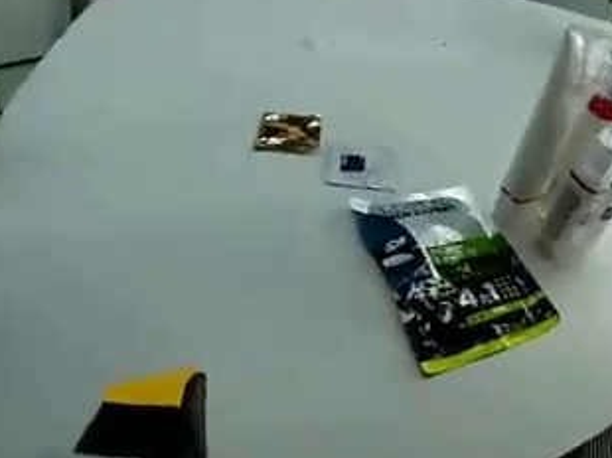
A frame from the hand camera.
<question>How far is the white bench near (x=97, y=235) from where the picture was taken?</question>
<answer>approx. 31.3 cm</answer>
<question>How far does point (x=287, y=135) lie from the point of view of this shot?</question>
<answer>approx. 41.7 cm</answer>
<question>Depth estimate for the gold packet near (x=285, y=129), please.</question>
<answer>approx. 42.5 cm</answer>
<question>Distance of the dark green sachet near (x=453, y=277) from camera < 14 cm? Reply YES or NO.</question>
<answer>NO</answer>
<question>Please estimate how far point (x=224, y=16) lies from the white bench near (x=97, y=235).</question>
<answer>approx. 51.6 cm</answer>
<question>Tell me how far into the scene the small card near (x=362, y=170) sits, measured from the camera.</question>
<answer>approx. 38.2 cm</answer>
